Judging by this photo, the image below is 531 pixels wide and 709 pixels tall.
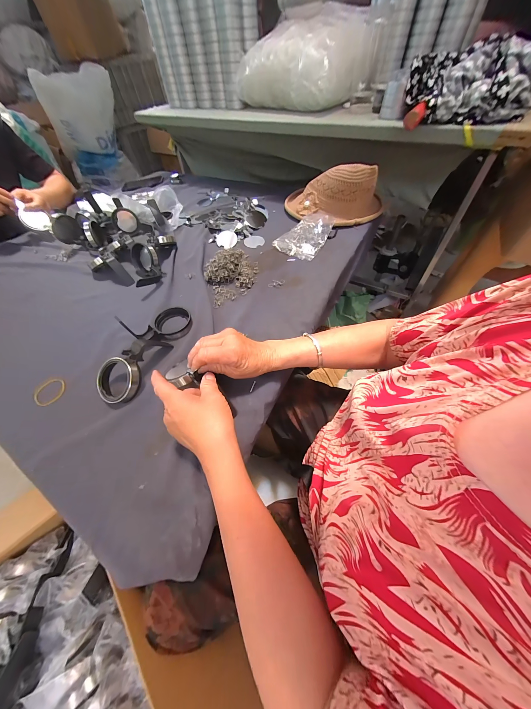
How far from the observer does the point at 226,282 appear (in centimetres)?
52.1

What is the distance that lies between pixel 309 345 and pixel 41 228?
0.846 meters

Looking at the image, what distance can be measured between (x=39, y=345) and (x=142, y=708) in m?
0.572

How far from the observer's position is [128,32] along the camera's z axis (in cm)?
158.3

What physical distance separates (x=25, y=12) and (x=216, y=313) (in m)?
2.555

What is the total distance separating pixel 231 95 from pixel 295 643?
1.176 meters

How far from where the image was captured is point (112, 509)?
279 mm

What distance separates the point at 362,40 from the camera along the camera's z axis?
1.856 feet

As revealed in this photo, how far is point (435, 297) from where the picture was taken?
3.428 ft

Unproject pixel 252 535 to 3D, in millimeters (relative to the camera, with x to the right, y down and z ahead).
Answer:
(-14, 181, 227)

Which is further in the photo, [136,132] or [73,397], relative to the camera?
[136,132]

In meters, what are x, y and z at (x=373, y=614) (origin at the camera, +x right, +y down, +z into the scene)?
(0.082, 0.196, 0.171)

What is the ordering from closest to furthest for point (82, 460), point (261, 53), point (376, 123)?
point (82, 460) < point (376, 123) < point (261, 53)

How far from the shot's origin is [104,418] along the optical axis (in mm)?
349

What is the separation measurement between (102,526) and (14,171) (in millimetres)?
1086

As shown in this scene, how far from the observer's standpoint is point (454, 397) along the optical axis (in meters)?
0.171

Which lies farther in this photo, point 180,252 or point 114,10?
point 114,10

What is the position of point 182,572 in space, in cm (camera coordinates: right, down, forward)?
(-9.6, 25.3, 26.2)

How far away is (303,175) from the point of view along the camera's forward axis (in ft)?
2.737

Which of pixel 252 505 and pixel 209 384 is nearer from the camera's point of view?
pixel 252 505

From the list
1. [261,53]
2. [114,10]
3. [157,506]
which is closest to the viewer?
[157,506]

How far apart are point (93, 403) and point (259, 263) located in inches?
17.25

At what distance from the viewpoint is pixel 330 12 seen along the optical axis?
526 mm
